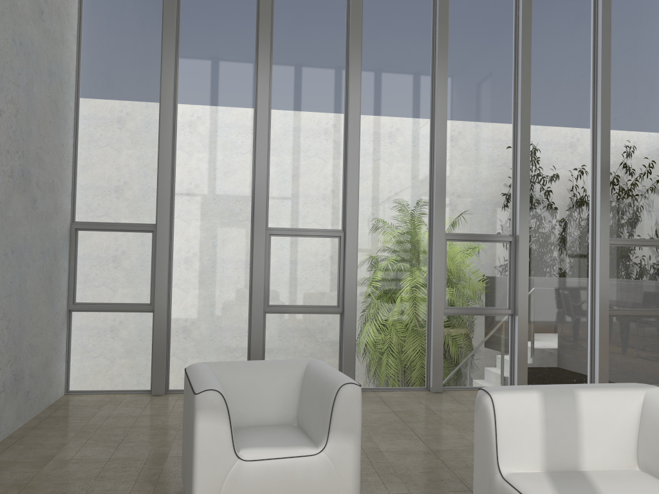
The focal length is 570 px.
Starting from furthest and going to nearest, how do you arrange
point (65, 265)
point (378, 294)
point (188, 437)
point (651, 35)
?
1. point (651, 35)
2. point (378, 294)
3. point (65, 265)
4. point (188, 437)

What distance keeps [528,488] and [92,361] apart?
14.2ft

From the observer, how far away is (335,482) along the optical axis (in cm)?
276

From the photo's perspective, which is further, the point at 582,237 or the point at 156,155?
the point at 582,237

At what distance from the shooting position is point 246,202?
5665 millimetres

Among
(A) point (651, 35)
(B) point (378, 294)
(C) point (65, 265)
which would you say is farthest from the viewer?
(A) point (651, 35)

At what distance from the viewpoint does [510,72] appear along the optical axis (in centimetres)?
610

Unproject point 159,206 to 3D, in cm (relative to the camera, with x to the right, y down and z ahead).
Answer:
(-162, -39, 543)

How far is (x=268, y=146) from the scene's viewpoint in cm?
567

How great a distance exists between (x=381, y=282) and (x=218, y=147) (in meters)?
2.12

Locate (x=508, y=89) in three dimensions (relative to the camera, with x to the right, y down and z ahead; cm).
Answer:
(191, -169, 609)

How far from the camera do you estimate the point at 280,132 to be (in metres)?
5.73

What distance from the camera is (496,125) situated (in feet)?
19.9

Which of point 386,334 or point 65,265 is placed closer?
point 65,265

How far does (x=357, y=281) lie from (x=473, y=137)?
6.43 feet

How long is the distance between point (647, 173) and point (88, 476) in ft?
20.1

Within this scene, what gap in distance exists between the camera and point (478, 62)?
6052 millimetres

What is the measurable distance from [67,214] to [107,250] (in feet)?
1.60

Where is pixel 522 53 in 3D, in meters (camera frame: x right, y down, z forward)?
(2.03, -2.04, 6.00)

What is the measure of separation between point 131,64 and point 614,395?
4987 mm

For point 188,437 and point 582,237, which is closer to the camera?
point 188,437

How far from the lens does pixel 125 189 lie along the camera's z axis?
5503 mm

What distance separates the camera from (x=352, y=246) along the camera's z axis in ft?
18.7
